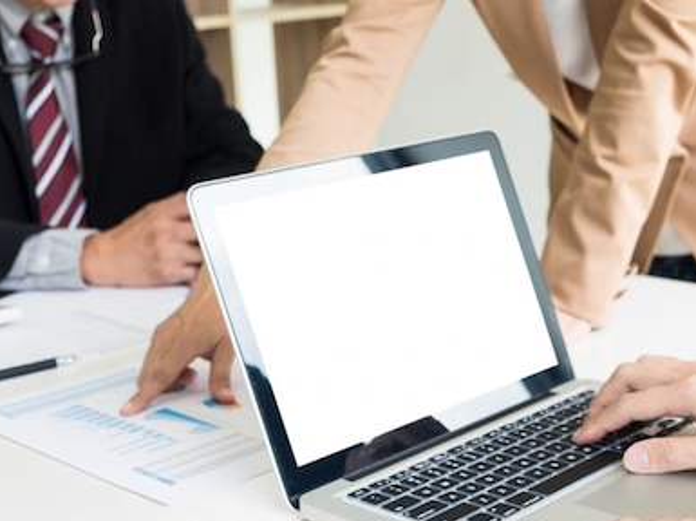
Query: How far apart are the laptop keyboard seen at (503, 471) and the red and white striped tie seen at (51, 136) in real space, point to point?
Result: 3.7 feet
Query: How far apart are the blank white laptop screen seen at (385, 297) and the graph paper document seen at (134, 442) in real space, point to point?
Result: 0.8 feet
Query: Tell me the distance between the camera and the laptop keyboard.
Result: 4.4 feet
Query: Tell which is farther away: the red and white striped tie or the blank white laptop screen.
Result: the red and white striped tie
